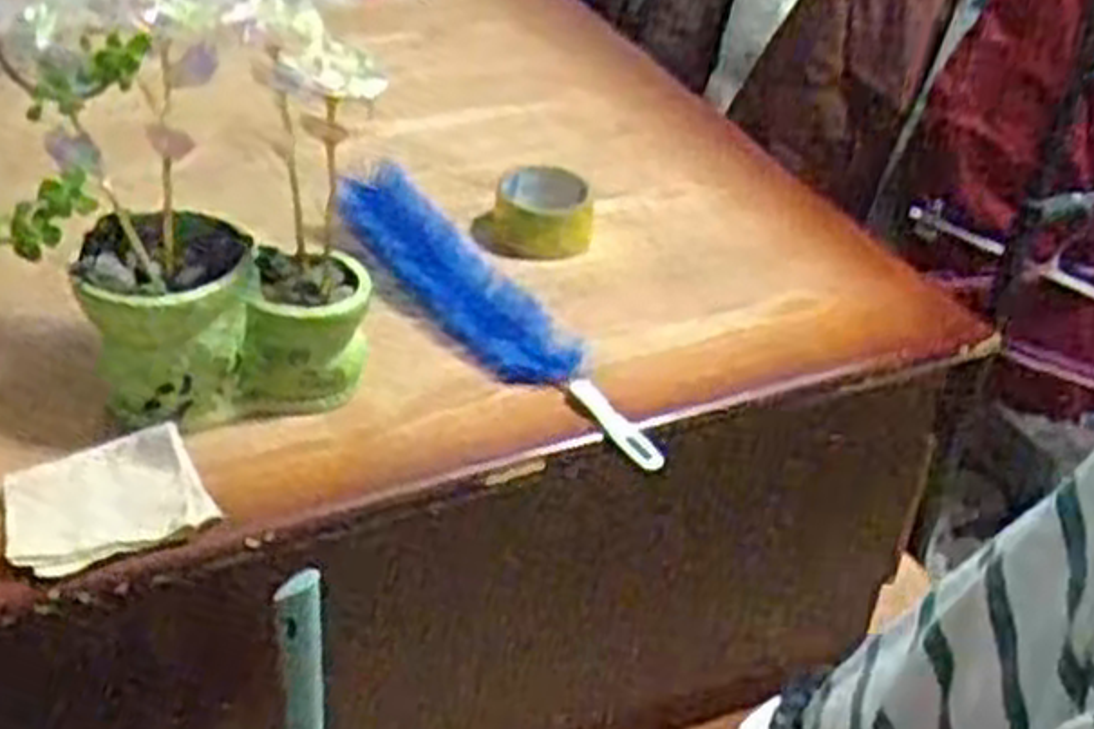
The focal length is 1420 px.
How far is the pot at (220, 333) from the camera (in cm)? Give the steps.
Edge pixels: (72, 292), (373, 292)
Physical size ≈ 21.7 cm
Size in the image = 373 - 72 = 301 px
Depth = focal length × physical size / size in the image = 1420 × 21.7 / 301 = 102.4 cm
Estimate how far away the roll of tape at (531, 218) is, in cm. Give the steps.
Edge pixels: (470, 227), (593, 227)
Physical size ≈ 10.7 cm
Size in the image = 593 - 470 = 123 px
Depth = focal length × physical size / size in the image = 1420 × 10.7 / 123 = 123.5 cm
